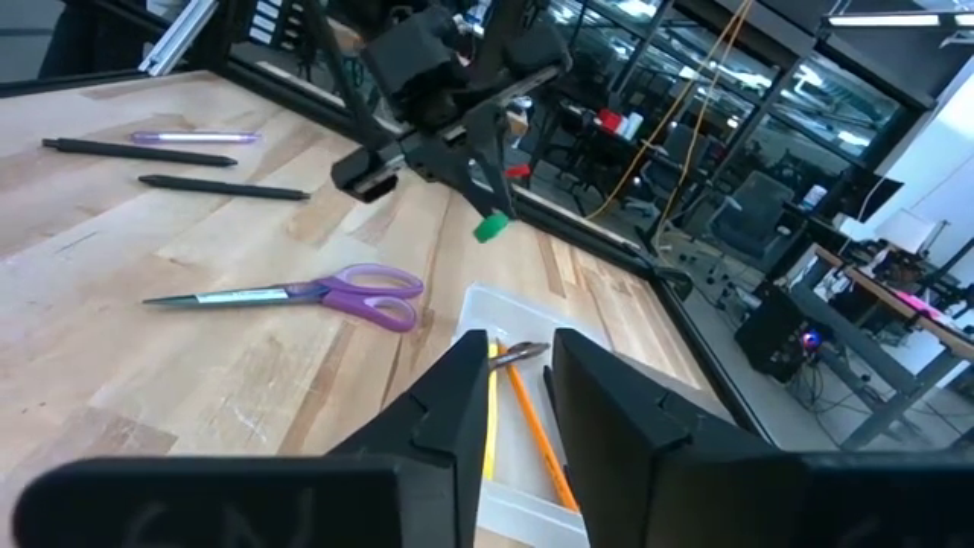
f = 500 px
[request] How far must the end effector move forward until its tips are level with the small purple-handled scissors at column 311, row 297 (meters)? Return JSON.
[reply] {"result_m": 0.230}
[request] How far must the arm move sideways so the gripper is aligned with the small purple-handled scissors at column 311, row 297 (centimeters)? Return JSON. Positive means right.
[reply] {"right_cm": -13.6}
